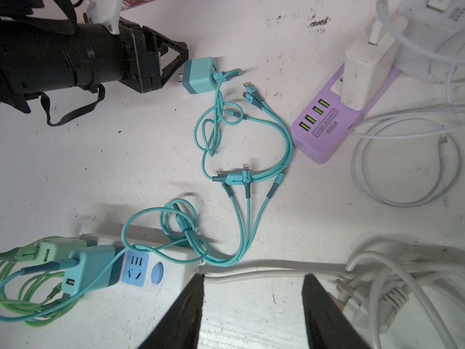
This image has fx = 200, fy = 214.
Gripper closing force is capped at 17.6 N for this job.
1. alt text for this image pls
Teal and white charging cables and power strips lie on a scuffed white surface near a black gripper.
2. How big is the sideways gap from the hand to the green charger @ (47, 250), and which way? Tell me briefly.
231 millimetres left, more or less.
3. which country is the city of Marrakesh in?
Morocco
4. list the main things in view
teal cables and chargers, purple power strip, white cables, black gripper
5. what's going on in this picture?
A black robotic gripper is near a teal charger on a white surface strewn with charging cables and power strips.
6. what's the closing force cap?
The gripper closing force is capped at 17.6 N.
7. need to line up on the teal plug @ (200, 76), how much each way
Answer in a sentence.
The offset is 73 millimetres left and 75 millimetres up.
